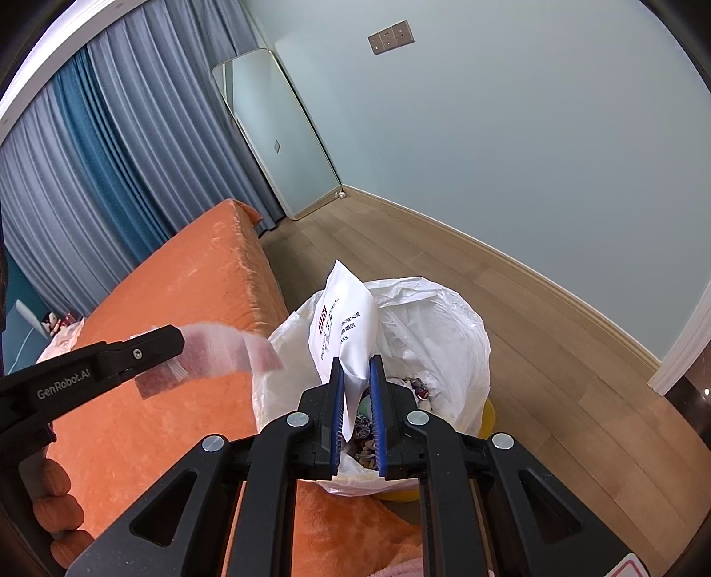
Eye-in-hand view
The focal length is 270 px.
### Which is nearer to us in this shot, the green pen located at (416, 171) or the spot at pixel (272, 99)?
Not in the image.

### Locate the bin with one point.
(444, 328)

